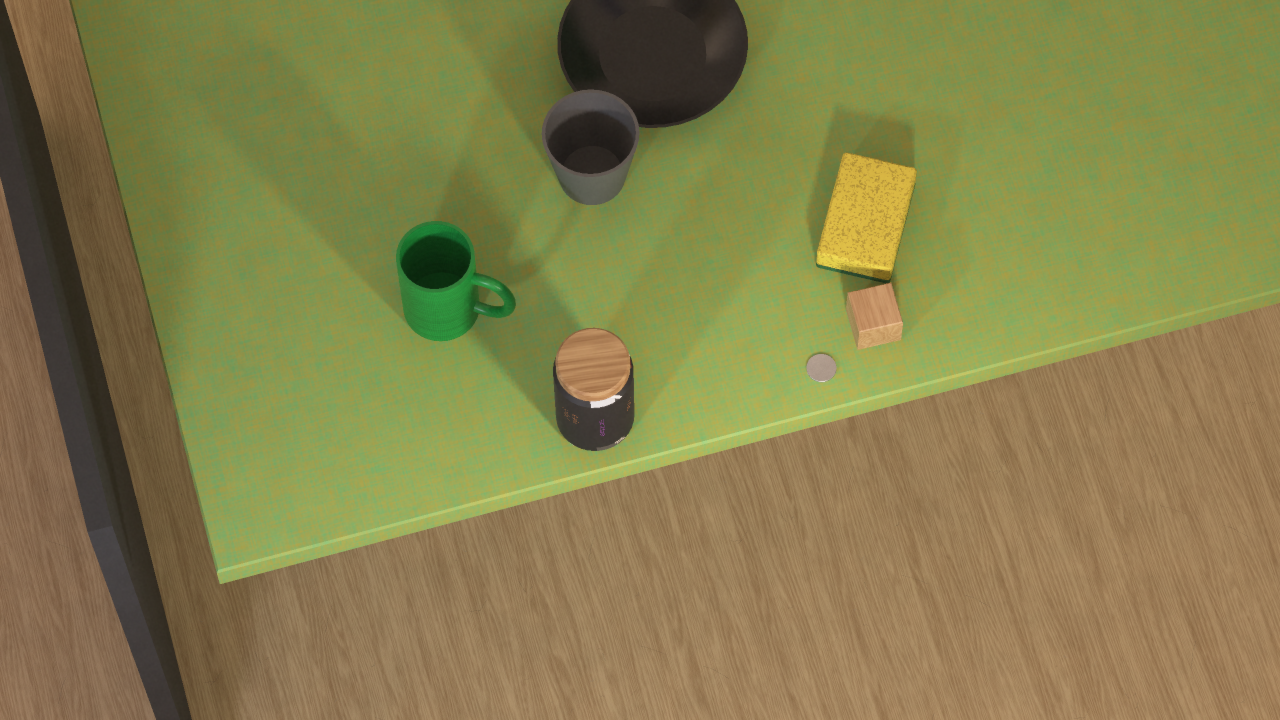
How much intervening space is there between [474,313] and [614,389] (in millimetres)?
193

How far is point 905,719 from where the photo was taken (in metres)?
4.030

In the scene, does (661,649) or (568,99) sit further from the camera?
(661,649)

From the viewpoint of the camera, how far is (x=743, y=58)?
3.533 meters

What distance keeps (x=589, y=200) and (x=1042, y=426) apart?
82.8cm

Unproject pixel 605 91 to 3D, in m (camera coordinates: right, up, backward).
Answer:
(-0.030, 0.233, -3.539)

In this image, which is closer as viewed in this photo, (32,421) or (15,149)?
(15,149)

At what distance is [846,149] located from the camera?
352.5 centimetres

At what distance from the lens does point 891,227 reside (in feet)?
11.362

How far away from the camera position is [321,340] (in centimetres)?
345.7

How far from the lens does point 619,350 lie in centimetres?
332.0

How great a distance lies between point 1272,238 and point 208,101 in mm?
928

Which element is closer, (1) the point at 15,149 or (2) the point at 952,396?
(1) the point at 15,149

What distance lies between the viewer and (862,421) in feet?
13.639

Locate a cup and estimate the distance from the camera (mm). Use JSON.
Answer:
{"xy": [590, 144], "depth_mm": 3521}

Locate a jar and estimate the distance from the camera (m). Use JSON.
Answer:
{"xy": [594, 389], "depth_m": 3.307}

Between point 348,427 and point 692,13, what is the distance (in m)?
0.487

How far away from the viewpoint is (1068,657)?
405.5cm

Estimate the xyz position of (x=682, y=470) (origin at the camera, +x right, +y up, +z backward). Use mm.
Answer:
(43, -112, -4137)
